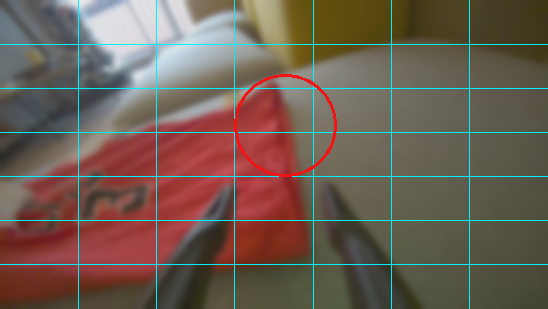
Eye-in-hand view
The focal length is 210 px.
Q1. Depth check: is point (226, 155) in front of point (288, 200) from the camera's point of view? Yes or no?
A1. no

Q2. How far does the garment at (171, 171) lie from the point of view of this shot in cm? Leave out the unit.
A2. 22.8

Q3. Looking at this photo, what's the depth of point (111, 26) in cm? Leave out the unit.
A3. 272.7

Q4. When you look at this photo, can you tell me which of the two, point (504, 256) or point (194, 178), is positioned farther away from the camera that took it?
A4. point (194, 178)

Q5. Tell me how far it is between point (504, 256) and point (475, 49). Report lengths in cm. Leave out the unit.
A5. 34.4

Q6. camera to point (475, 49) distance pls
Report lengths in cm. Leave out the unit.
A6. 31.0

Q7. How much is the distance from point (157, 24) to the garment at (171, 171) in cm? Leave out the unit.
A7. 345.6

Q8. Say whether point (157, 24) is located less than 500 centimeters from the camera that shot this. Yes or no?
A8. yes

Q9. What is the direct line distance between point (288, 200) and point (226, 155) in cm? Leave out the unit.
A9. 9.9

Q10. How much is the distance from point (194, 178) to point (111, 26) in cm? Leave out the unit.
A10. 369.4

